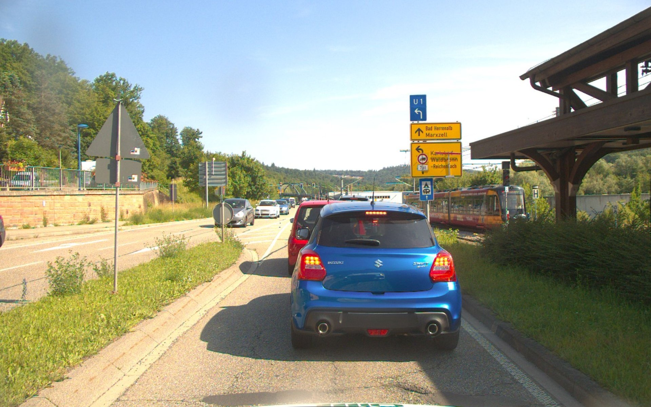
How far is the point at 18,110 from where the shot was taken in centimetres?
7067

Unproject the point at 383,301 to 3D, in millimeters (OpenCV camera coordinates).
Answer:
(499, 909, 5166)

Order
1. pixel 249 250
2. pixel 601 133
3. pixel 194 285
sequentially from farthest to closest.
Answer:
pixel 249 250 > pixel 601 133 > pixel 194 285

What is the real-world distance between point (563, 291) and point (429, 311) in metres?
3.92

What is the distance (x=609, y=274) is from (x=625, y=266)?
367 millimetres

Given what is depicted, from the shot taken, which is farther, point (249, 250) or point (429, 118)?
point (429, 118)

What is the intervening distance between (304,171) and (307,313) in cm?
131

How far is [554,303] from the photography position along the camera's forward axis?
282 inches

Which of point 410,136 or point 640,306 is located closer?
point 640,306

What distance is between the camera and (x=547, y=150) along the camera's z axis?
42.8ft

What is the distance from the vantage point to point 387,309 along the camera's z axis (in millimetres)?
5178

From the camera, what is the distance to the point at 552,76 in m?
12.8

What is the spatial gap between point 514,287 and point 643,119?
9.69 feet

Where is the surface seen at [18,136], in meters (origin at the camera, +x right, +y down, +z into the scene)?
(-40.40, -7.85, 70.81)

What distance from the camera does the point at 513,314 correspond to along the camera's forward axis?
6.50 m

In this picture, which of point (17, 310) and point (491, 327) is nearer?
point (491, 327)

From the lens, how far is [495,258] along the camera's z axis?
1190 cm

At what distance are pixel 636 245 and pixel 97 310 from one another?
681 centimetres

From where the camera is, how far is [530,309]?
265 inches

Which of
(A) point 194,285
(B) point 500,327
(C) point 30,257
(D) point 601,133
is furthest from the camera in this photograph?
(C) point 30,257

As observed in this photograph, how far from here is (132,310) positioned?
653cm

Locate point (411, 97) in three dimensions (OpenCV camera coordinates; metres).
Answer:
(2.85, -3.47, 19.43)

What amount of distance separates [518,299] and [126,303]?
5044mm
